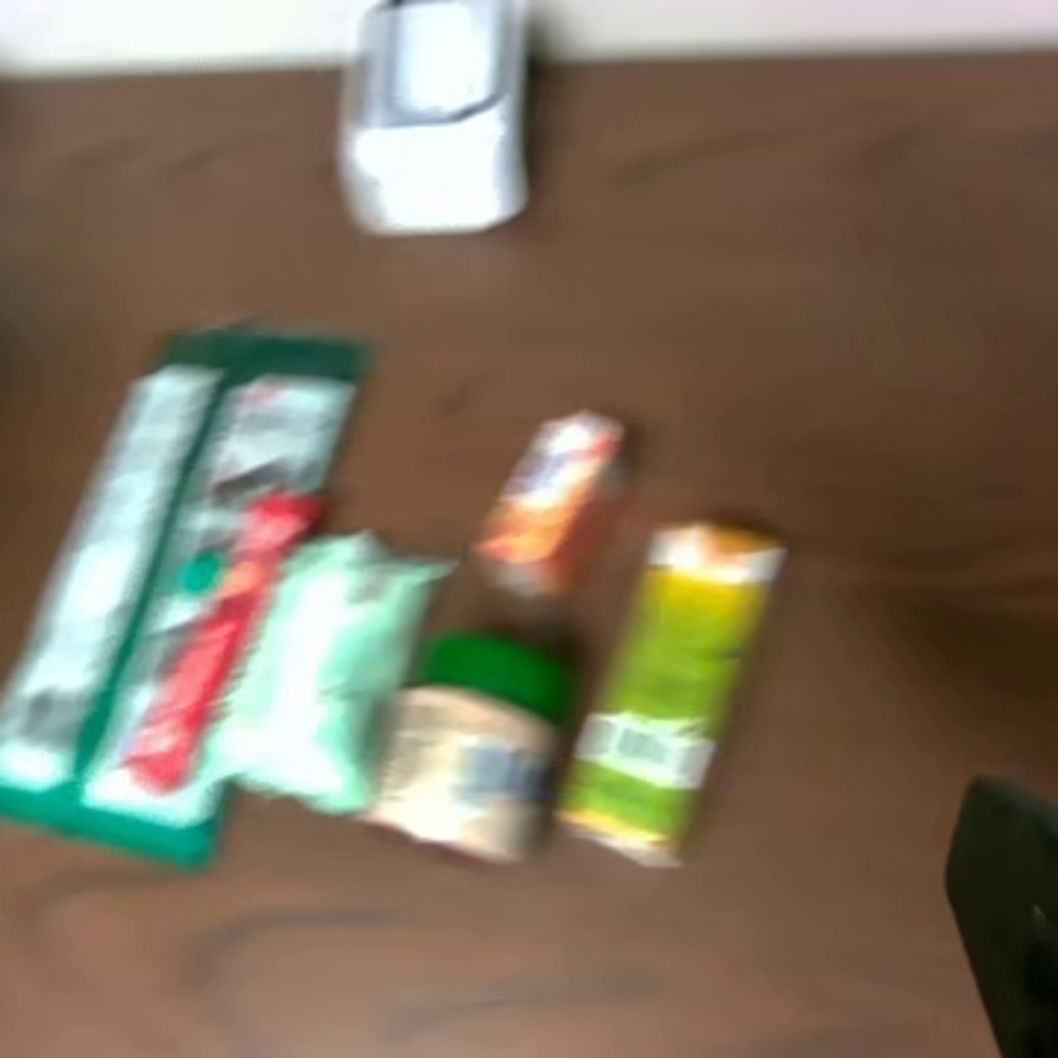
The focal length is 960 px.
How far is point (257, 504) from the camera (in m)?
0.501
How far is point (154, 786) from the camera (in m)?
0.452
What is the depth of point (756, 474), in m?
0.464
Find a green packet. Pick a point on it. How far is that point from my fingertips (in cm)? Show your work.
Where the fingertips would meet: at (446, 874), depth ≈ 9.5 cm
Green packet: at (227, 436), depth ≈ 52.8 cm
Forward = object depth − fingertip depth = 52.8 − 9.5 = 43.3 cm
Right of the fingertips ≈ -12.2 cm
Down from the fingertips ≈ -8.4 cm
Distance = √(forward² + right² + down²) = √(43.3² + (-12.2)² + (-8.4)²) = 45.8 cm
